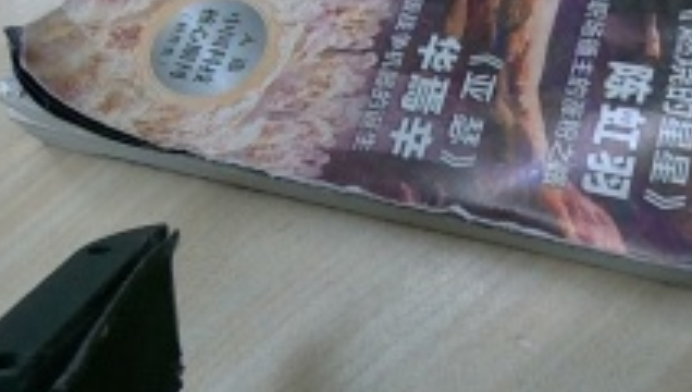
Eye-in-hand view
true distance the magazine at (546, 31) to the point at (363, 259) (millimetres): 53
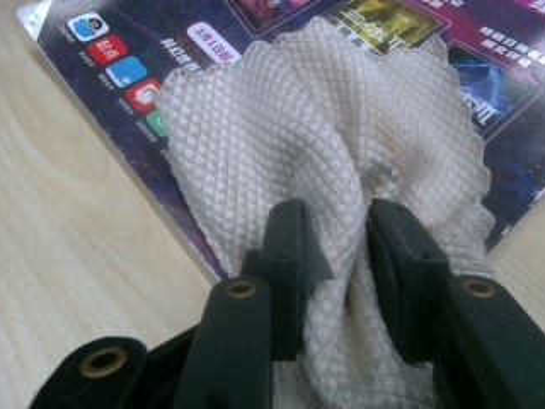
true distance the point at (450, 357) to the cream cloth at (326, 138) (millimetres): 51
